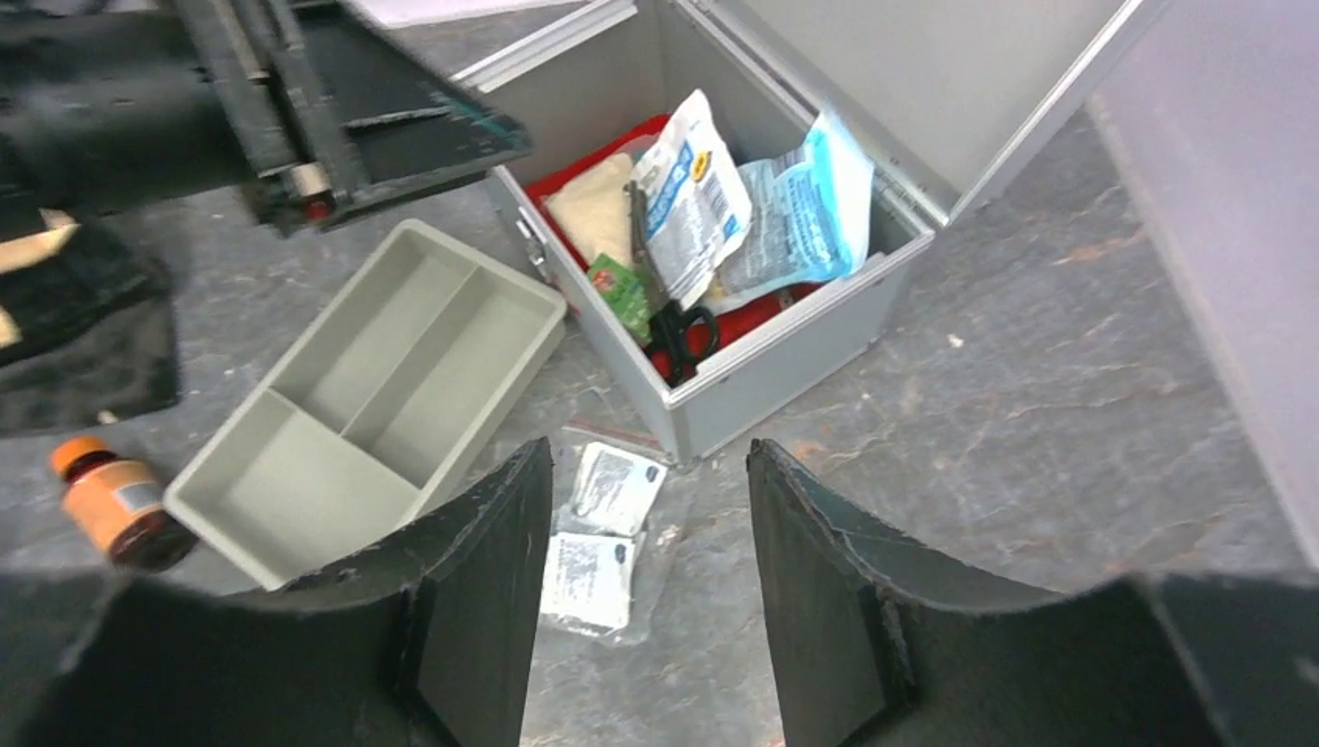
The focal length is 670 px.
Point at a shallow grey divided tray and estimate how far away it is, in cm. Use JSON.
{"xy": [374, 405], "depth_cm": 42.7}
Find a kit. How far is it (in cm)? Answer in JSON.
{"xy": [809, 350], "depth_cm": 36.2}
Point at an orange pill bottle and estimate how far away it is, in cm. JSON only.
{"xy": [117, 498], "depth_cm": 39.0}
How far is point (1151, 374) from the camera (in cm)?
41.0
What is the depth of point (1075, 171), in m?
0.475
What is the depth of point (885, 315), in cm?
39.1
